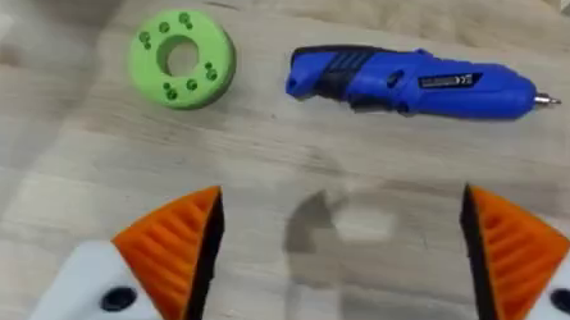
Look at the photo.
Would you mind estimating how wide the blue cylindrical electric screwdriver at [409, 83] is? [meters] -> The blue cylindrical electric screwdriver at [409, 83]: about 0.049 meters.
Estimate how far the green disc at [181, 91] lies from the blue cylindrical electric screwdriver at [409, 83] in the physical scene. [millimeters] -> approx 193 millimeters
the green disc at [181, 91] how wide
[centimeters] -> 9.1 centimeters or so.
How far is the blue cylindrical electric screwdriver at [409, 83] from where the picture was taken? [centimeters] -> I'd estimate 37.4 centimeters.
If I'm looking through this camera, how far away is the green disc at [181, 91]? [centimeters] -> About 40.3 centimeters from the camera.
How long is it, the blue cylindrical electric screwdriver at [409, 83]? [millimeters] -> Around 198 millimeters, longest side.
